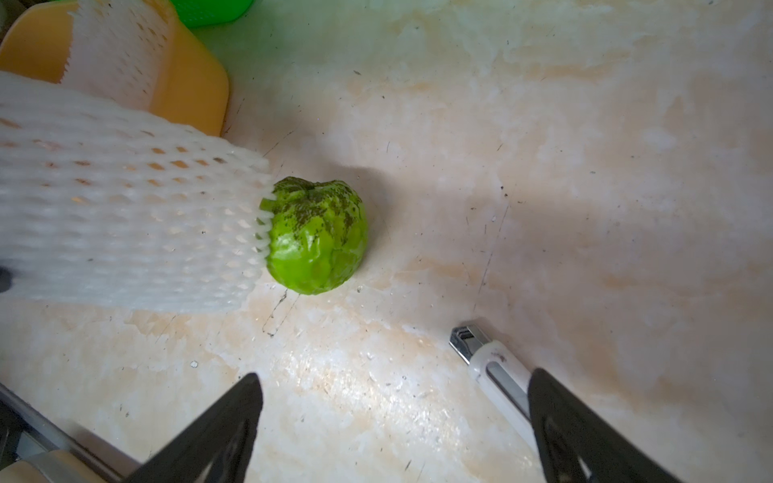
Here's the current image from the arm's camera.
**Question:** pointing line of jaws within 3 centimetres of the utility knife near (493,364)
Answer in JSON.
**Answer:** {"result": false}

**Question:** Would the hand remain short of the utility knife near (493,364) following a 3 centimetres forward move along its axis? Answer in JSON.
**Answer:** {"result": true}

